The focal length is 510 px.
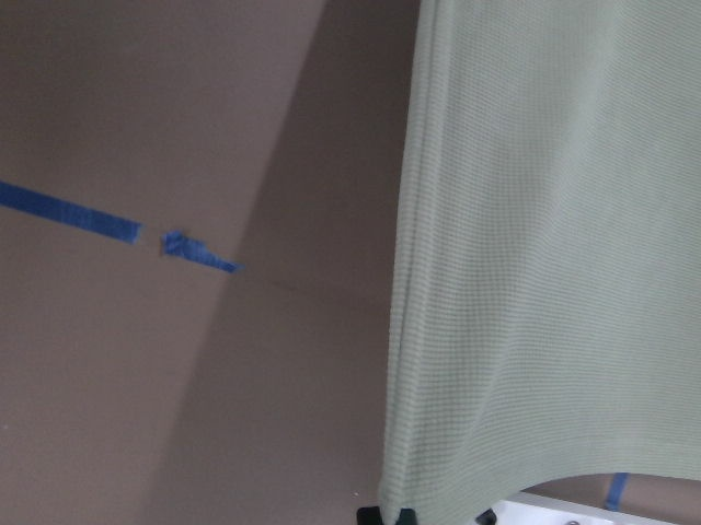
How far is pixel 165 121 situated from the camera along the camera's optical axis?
0.23 m

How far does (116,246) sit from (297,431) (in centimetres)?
12.4

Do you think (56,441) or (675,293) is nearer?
(56,441)

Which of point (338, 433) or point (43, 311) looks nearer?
point (43, 311)

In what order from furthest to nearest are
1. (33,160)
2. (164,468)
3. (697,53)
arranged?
(697,53) > (164,468) > (33,160)

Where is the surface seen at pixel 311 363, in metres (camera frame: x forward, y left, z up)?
(0.254, 0.020, -0.049)

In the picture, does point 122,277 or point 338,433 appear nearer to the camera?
point 122,277

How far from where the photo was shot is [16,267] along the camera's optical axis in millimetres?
221

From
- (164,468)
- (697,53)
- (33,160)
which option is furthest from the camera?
(697,53)

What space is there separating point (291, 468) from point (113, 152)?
0.571 ft

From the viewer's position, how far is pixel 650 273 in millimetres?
278

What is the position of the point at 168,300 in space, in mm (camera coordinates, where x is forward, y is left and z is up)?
(236, 85, -16)

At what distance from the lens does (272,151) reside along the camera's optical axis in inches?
9.29

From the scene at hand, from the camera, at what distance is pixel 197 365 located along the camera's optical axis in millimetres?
243

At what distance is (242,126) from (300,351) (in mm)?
111

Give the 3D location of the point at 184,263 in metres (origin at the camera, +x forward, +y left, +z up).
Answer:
(0.235, 0.077, 0.001)

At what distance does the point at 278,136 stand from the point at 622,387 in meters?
0.23

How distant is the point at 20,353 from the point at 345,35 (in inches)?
8.10

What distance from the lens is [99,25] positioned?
0.22m

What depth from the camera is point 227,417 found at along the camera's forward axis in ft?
0.82

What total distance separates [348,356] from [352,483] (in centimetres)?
7.0

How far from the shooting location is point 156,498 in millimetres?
247

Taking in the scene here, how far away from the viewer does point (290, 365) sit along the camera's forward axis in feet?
0.83
